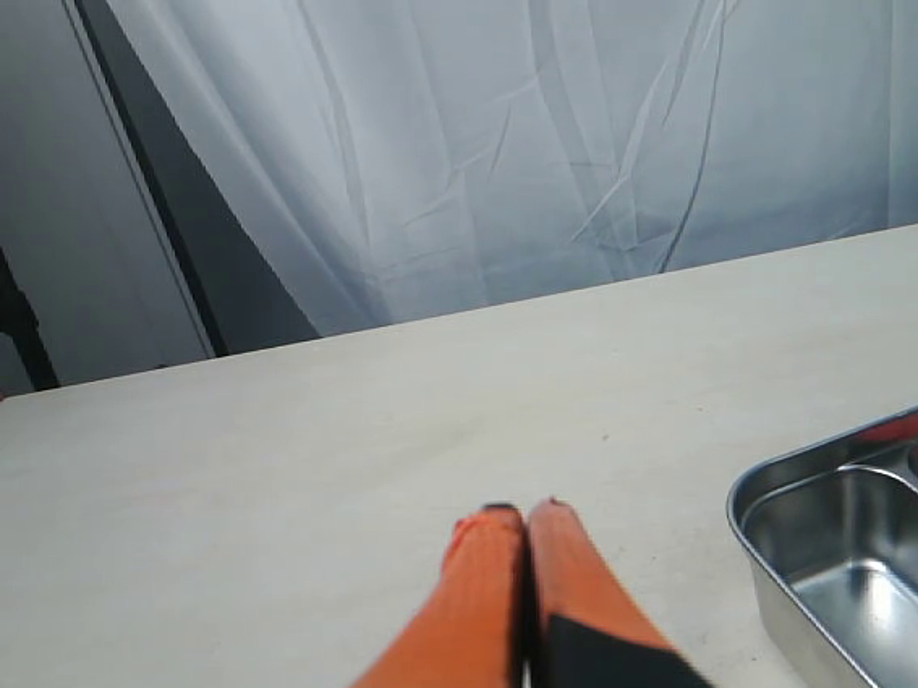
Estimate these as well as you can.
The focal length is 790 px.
> Straight-line distance, gripper fingertips to the box at <907, 601> in mm?
288 mm.
